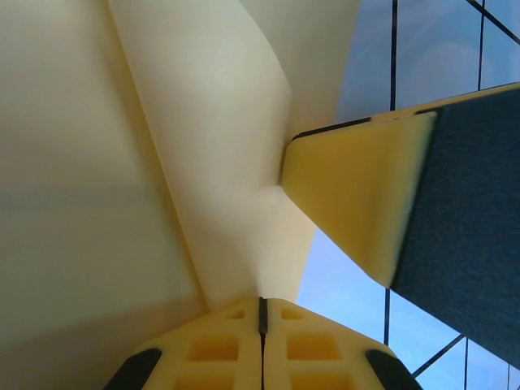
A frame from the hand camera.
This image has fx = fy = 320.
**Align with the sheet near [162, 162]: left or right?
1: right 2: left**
2: left

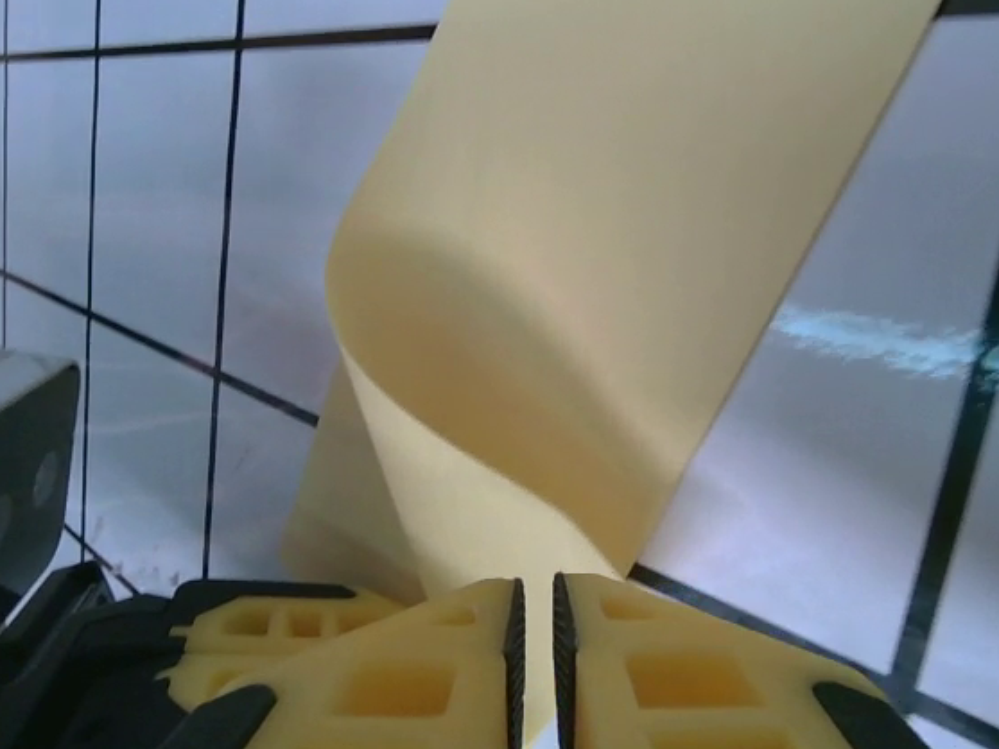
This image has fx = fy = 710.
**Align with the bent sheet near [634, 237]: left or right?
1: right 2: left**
1: right

